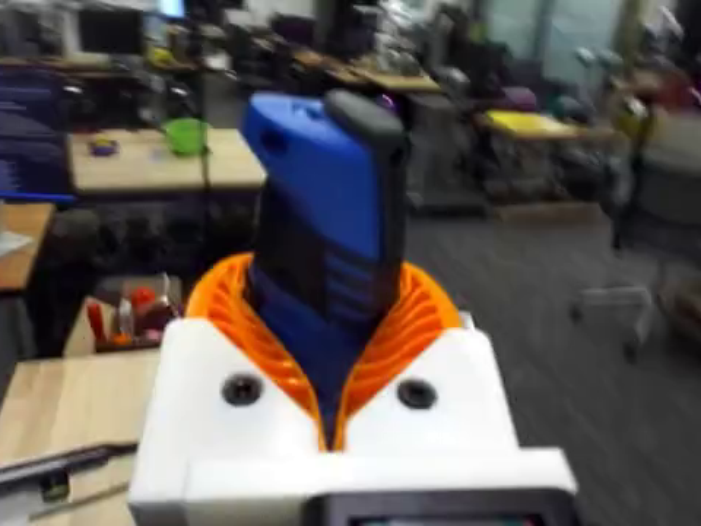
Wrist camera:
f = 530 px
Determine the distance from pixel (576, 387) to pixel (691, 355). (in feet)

2.9 feet.

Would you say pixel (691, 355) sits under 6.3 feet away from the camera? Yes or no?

No.

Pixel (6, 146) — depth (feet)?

4.5 feet.

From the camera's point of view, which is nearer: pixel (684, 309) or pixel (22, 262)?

Pixel (22, 262).

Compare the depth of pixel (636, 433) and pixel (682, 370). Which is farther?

Pixel (682, 370).

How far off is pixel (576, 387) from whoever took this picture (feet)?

8.7 feet.

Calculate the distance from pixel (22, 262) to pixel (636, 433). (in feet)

8.0 feet.

